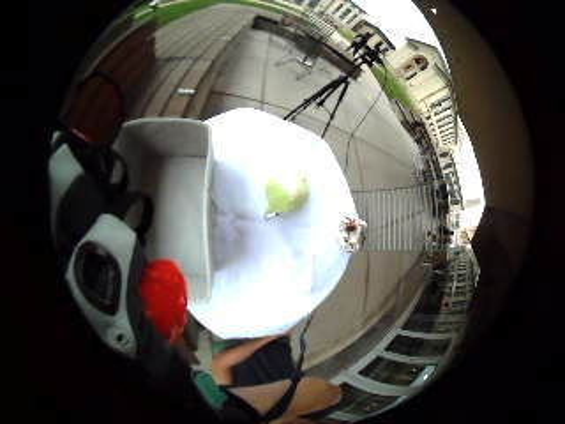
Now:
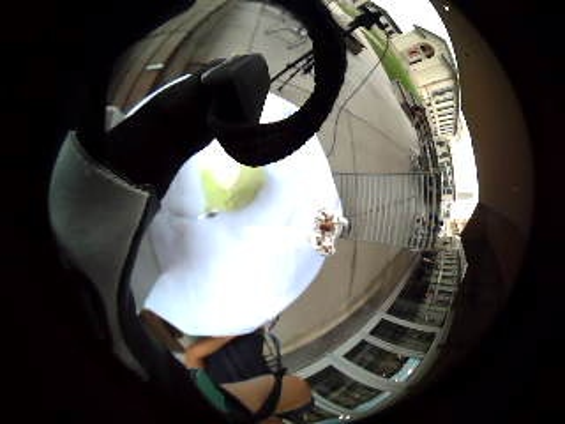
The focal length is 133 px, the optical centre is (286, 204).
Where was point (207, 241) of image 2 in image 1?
[263, 238]
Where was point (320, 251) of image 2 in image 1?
[347, 248]
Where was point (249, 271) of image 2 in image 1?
[294, 264]
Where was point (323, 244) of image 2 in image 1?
[350, 241]
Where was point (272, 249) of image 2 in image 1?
[311, 247]
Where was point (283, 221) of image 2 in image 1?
[318, 225]
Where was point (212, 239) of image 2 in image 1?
[268, 236]
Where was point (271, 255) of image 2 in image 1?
[309, 251]
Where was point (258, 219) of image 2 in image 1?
[301, 223]
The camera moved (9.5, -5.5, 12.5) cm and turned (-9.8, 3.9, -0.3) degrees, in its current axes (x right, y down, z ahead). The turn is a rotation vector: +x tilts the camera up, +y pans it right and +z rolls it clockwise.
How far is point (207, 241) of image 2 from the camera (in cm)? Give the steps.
In image 1: (263, 238)
Lens distortion: too large to triangulate
Depth ≈ 29.2 cm
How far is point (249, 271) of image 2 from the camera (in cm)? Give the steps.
In image 1: (294, 264)
Lens distortion: too large to triangulate
Depth ≈ 33.4 cm
